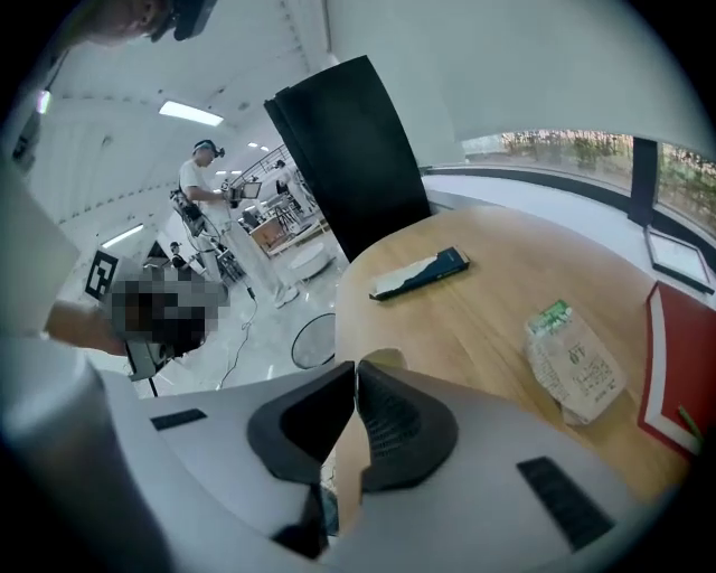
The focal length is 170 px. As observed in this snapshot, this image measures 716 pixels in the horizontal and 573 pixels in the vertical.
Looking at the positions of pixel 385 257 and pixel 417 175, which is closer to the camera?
pixel 385 257

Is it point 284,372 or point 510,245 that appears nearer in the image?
point 510,245

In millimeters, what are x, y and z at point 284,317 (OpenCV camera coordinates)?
(-609, 309, 1328)

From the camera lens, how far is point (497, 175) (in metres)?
0.689

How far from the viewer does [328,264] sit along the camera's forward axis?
1769mm

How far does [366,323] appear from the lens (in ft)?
0.896

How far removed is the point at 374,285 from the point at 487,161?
1017 millimetres

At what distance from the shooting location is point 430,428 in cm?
4.6

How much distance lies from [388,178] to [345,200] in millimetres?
178

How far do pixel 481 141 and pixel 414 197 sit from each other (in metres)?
0.500

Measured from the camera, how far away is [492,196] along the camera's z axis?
0.566 metres

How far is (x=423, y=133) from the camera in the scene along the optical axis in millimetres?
949

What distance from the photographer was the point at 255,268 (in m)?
1.304

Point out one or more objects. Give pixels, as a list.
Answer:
- scrap [379, 359]

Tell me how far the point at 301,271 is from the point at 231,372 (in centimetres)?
107.0

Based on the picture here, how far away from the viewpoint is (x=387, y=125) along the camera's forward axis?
45.0 cm

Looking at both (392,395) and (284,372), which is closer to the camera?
(392,395)

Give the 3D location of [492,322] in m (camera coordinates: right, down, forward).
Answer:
(0.167, 0.053, 0.175)
